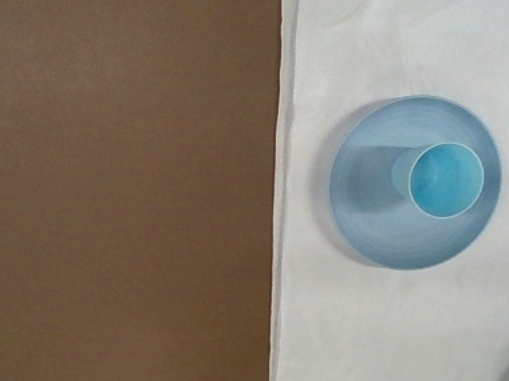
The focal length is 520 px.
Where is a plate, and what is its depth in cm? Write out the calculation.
Pixel: (396, 236)
Edges: (415, 96), (415, 268)
Apparent size = 268 - 96 = 172 px
True size: about 19.6 cm
Distance = focal length * true size / apparent size = 520 * 19.6 / 172 = 59.3 cm
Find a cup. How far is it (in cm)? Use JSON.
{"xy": [437, 176], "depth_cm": 55.9}
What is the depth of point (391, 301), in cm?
62.9
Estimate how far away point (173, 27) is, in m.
0.557
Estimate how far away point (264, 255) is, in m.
0.616
